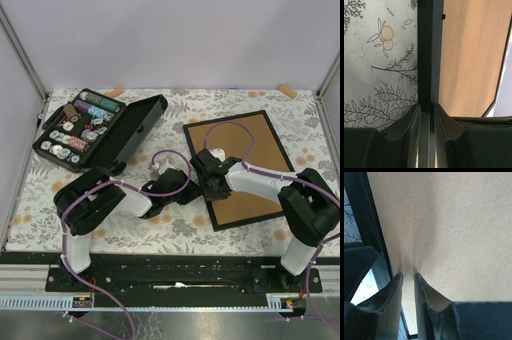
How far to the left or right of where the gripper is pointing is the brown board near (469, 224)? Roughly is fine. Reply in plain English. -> The left-right offset of the brown board near (469, 224) with respect to the end effector is 53 mm right.
